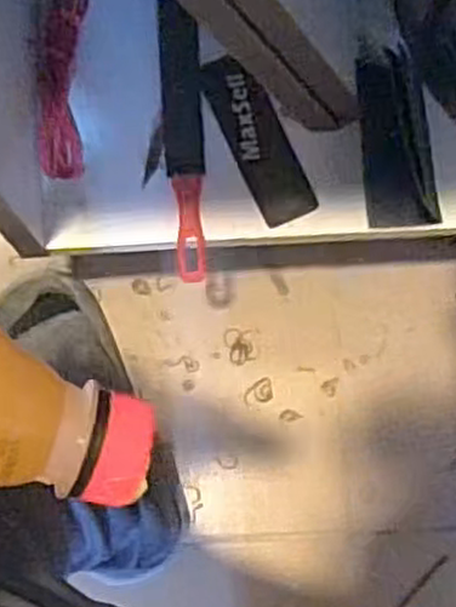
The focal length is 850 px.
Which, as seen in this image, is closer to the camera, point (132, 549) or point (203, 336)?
point (132, 549)

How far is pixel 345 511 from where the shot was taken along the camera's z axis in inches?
30.13

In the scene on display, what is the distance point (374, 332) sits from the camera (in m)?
0.80

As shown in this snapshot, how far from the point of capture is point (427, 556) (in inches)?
29.58

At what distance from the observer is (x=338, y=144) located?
2.117ft

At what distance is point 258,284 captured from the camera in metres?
0.80

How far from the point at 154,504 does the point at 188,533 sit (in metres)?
0.10

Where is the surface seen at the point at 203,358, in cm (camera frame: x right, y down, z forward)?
(-2.3, 5.1, 78.9)

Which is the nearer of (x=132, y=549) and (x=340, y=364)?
(x=132, y=549)

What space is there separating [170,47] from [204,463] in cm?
35.3

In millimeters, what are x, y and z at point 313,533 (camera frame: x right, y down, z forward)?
(77, 208, 758)

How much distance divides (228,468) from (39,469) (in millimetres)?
570

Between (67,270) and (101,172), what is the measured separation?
0.16m

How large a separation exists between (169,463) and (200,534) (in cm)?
7.1

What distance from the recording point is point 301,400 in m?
0.78

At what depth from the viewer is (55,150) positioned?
2.074 feet

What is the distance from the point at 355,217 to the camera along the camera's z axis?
25.08 inches

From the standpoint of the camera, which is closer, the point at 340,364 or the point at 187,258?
the point at 187,258

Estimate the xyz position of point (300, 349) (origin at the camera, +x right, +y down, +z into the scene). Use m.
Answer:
(0.066, 0.043, 0.792)

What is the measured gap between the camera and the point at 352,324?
0.80 meters

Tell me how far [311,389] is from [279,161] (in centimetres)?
23.1
